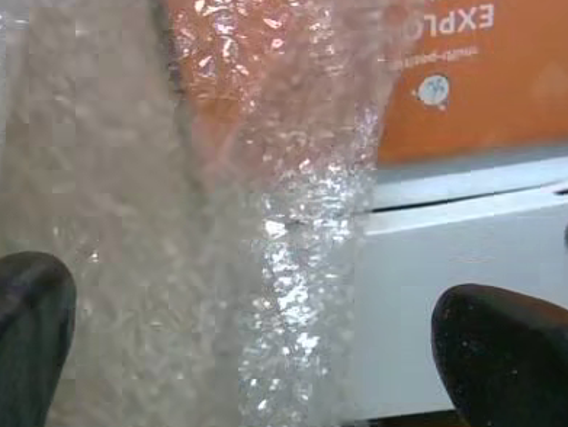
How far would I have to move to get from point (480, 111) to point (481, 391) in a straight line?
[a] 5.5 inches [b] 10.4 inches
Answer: b
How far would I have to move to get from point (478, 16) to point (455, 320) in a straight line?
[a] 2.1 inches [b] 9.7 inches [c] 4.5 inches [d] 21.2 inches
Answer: b
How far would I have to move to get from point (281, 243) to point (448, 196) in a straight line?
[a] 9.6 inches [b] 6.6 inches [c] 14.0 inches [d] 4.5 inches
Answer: b
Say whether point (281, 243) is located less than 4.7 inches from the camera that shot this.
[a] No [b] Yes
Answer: a
